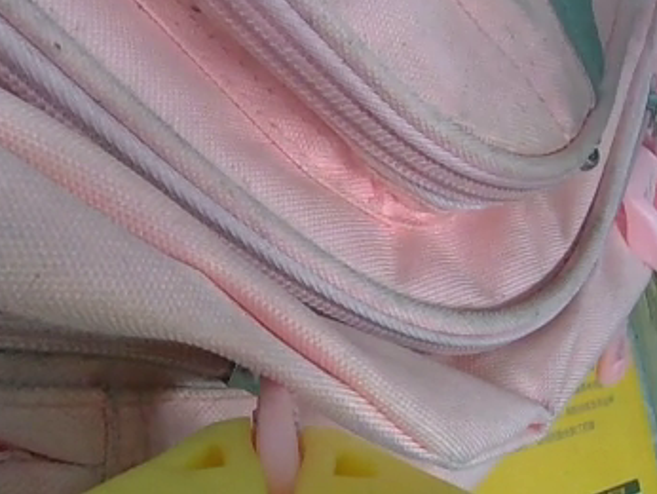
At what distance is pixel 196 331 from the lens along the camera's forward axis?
10.3 cm

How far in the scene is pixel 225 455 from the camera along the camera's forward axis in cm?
8.4

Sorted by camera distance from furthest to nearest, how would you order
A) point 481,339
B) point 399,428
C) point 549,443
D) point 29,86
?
point 549,443 → point 481,339 → point 399,428 → point 29,86

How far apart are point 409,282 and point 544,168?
3.9cm

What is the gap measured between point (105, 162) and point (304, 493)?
5.3 centimetres

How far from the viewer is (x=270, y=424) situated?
3.58 inches

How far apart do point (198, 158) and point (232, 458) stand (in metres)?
0.046

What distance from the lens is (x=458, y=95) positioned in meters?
0.139

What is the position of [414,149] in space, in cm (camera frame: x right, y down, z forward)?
(1.5, -1.7, 13.1)

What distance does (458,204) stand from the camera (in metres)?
0.144

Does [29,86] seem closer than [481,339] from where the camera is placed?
Yes

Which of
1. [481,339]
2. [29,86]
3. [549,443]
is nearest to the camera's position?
[29,86]

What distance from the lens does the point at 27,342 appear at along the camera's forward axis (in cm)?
10.4

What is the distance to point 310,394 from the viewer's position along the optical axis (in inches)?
4.49

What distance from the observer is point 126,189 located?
0.334 feet

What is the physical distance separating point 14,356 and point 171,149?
0.038 metres

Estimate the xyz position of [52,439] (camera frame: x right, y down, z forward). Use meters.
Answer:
(-0.040, 0.028, 0.108)

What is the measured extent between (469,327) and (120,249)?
0.227 ft

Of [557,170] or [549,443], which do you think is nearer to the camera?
[557,170]

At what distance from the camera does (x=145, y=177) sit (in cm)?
10.8

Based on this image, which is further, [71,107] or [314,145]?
[314,145]

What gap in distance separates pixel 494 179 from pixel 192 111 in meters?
0.060

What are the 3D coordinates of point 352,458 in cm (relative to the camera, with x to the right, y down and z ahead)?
(0.2, 2.3, 8.4)
